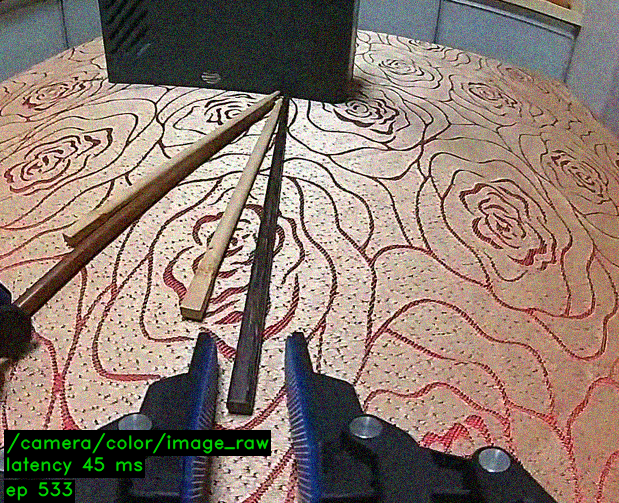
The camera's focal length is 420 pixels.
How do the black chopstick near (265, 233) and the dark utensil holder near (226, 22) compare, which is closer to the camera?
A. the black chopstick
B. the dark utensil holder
A
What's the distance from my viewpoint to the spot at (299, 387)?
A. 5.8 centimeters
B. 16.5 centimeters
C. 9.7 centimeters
C
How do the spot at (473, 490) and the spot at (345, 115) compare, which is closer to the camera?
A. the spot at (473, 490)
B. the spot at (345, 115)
A
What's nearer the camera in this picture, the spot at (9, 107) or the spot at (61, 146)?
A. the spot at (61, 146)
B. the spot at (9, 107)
A
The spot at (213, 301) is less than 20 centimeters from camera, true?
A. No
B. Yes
B
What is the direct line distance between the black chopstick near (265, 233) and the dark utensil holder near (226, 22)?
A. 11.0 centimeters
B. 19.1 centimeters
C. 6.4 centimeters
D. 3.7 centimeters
B
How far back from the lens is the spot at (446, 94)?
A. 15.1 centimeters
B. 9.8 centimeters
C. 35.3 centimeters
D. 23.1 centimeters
C
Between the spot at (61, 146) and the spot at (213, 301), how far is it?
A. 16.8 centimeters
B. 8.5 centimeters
A
